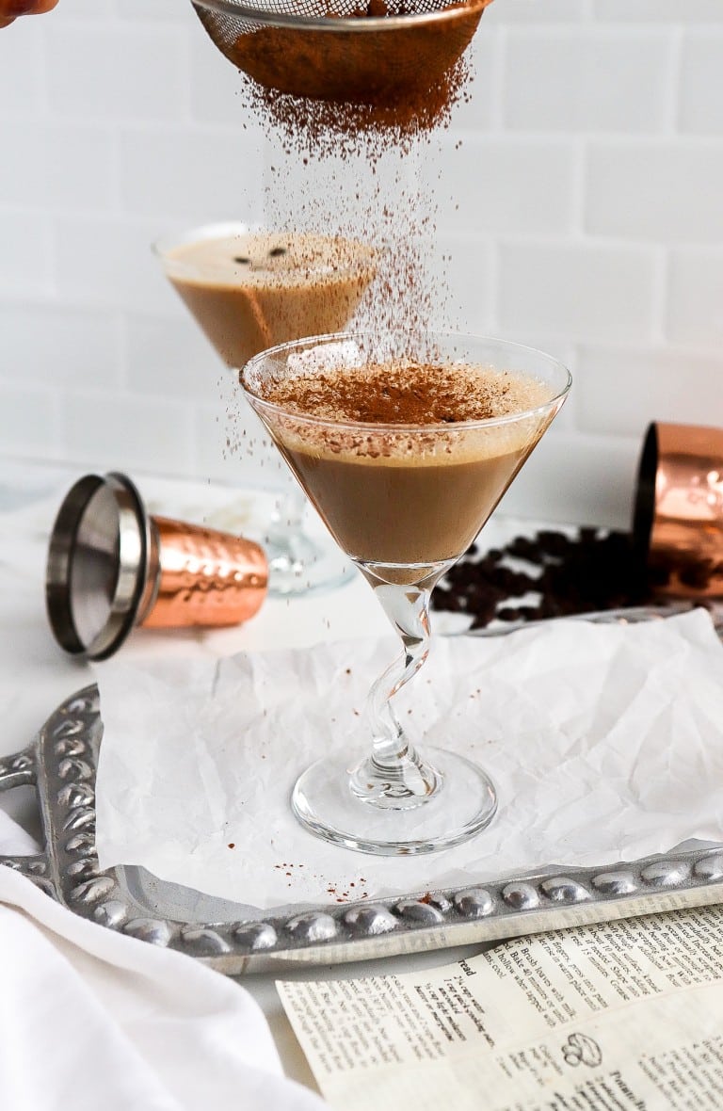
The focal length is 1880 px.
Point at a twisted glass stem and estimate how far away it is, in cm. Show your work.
Pixel: (387, 732)
Endpoints: (389, 808), (407, 586)
Size in pixels = √((407 − 389)² + (808 − 586)²) = 223 px
Real size ≈ 8.1 cm
Distance = focal length × real size / size in pixels = 1880 × 8.1 / 223 = 68.3 cm
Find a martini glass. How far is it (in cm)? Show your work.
Pixel: (401, 533)
Endpoints: (393, 853), (406, 338)
Size in pixels = √((406 − 393)² + (853 − 338)²) = 515 px
Real size ≈ 17.8 cm
Distance = focal length × real size / size in pixels = 1880 × 17.8 / 515 = 65.0 cm
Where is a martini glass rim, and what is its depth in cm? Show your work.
Pixel: (402, 426)
Endpoints: (242, 387), (569, 390)
Size in pixels = √((569 − 242)² + (390 − 387)²) = 327 px
Real size ≈ 10.7 cm
Distance = focal length × real size / size in pixels = 1880 × 10.7 / 327 = 61.5 cm
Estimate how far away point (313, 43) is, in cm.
64.3
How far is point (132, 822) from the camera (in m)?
0.638
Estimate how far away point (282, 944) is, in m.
0.580
